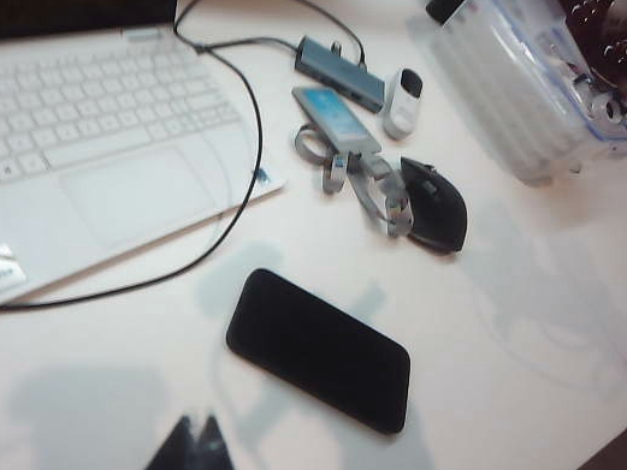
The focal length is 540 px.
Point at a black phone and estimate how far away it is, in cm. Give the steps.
Position in the image: (285, 331)
Endpoints: (238, 304), (406, 397)
Size in pixels = sqrt((406 - 238)^2 + (397 - 304)^2) = 192 px
Real size: about 16.4 cm
Depth = focal length * real size / size in pixels = 540 * 16.4 / 192 = 46.1 cm
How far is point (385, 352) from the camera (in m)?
0.473
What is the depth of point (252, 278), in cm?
44.9
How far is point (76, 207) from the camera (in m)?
0.408
